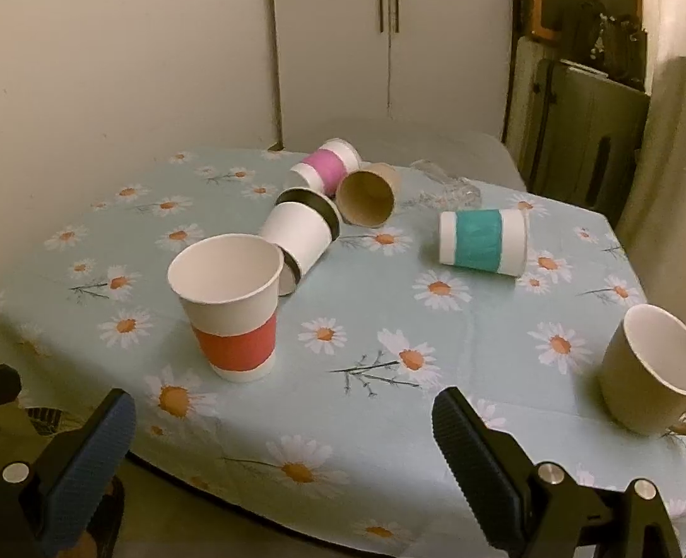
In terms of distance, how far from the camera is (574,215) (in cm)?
52.9

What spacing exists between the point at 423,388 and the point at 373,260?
0.166 m

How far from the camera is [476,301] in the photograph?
1.182 ft

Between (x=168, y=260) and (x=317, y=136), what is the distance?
0.619 metres

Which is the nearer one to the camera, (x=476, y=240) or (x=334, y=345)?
(x=334, y=345)

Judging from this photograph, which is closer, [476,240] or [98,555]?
[476,240]

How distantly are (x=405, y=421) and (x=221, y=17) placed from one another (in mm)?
1415

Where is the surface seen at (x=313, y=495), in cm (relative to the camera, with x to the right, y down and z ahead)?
(-1.7, 15.6, 24.9)

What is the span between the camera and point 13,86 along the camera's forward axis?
1.621 ft

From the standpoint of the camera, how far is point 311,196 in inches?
14.59

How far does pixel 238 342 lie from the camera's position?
0.243 metres

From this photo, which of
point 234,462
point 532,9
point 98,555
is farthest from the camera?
point 532,9

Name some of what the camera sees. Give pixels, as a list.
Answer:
- mug (656, 375)

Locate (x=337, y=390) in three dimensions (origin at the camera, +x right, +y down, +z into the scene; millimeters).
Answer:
(-2, 80, 274)

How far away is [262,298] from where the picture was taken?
8.96 inches

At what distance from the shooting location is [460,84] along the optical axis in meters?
1.402

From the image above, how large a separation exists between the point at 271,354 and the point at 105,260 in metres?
0.262

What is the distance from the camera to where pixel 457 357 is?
0.996 ft
